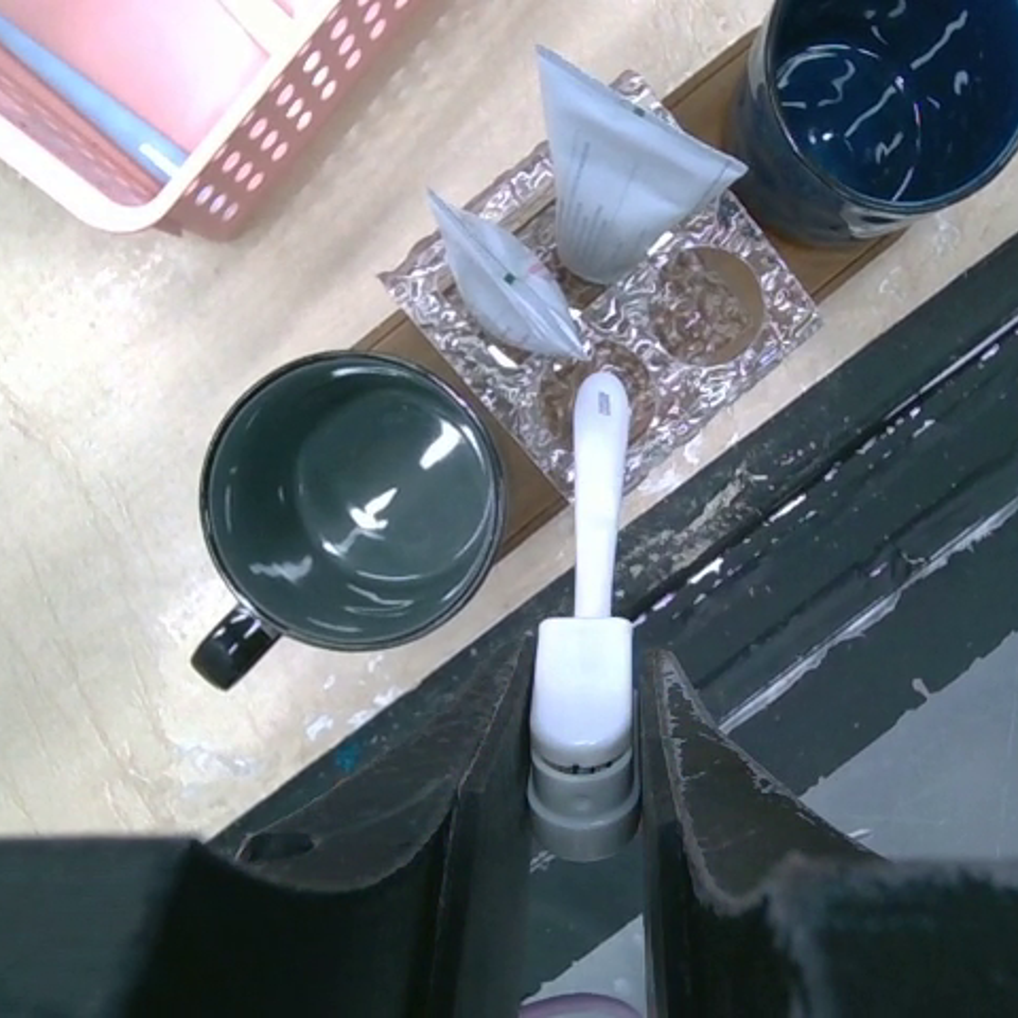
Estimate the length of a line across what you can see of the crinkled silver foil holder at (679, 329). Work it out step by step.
Real size ≈ 9.7 cm
Opposite edges: (503, 177), (710, 418)
Size in the image = √((710 − 503)² + (418 − 177)²) = 318 px
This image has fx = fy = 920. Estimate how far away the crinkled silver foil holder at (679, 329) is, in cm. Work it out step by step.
Distance from the camera = focal length × real size ÷ size in the image = 920 × 9.7 ÷ 318 = 28.1 cm
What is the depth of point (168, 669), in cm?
38.5
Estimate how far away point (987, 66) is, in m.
0.303
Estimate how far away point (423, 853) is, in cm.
7.0
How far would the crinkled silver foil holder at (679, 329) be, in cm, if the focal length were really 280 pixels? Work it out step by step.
Distance from the camera = focal length × real size ÷ size in the image = 280 × 9.7 ÷ 318 = 8.5 cm
